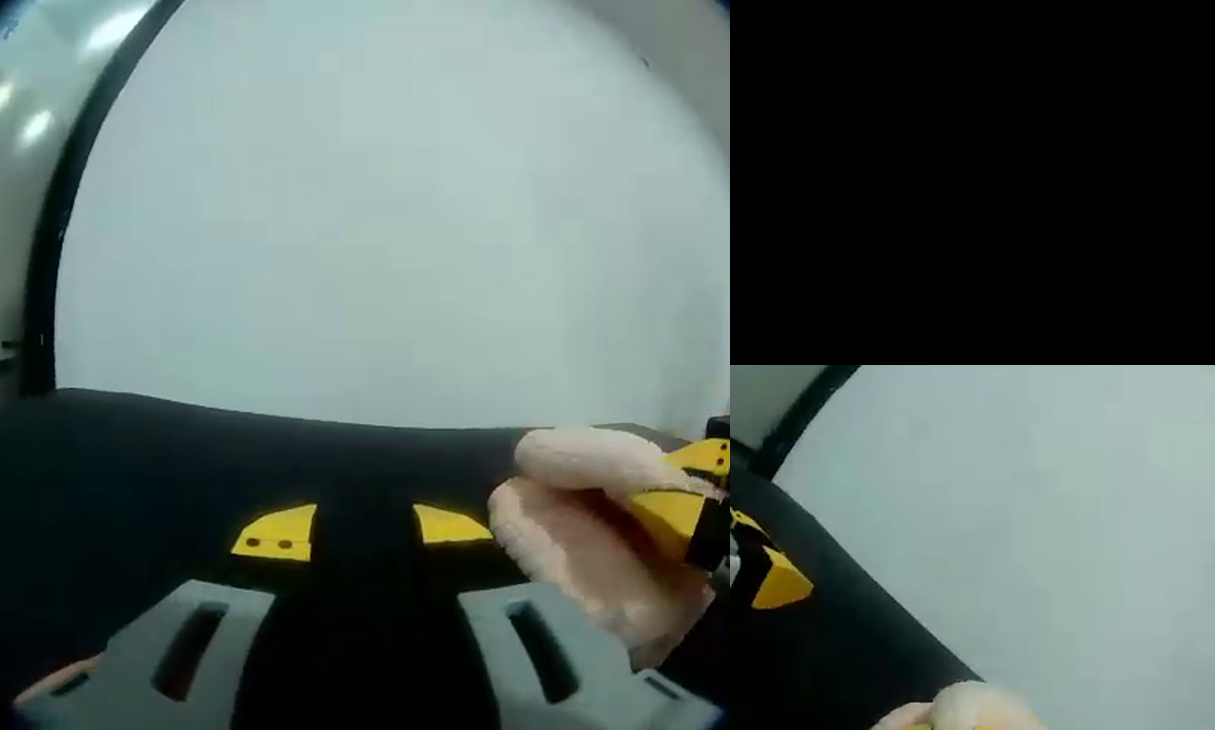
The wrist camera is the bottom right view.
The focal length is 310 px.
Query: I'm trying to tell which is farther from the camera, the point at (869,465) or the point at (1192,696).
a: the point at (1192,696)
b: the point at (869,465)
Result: b: the point at (869,465)
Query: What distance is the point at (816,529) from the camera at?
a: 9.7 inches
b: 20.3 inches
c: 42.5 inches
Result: b: 20.3 inches
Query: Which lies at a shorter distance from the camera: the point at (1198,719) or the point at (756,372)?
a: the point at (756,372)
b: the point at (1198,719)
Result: b: the point at (1198,719)
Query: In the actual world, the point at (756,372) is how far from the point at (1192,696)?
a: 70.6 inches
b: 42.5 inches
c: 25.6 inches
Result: b: 42.5 inches
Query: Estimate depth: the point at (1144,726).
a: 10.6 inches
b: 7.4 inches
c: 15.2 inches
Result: c: 15.2 inches
